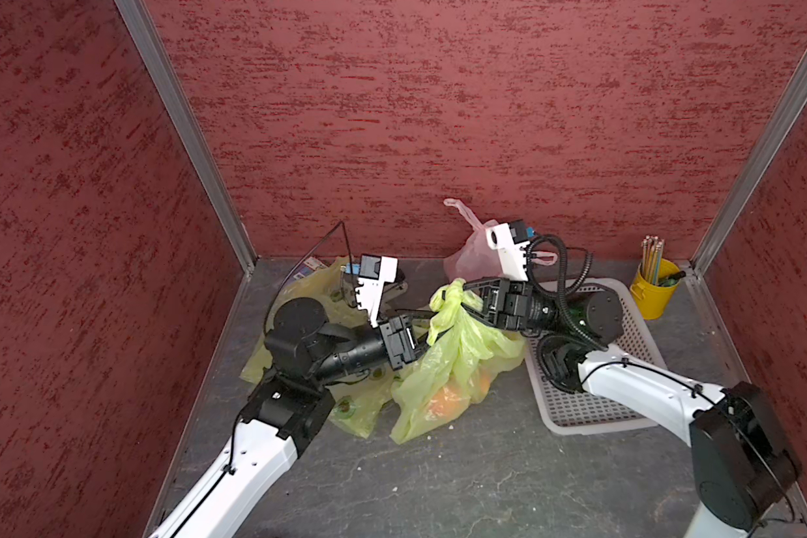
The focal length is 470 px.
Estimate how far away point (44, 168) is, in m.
0.643
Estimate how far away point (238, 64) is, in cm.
87.8
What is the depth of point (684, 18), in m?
0.813
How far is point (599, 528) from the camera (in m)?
0.826
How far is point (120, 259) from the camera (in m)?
0.793
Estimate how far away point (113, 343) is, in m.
0.777
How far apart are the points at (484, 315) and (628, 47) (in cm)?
59.8
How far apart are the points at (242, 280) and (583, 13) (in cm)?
99.4
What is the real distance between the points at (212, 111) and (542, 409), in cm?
87.6
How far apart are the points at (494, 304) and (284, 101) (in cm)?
64.3
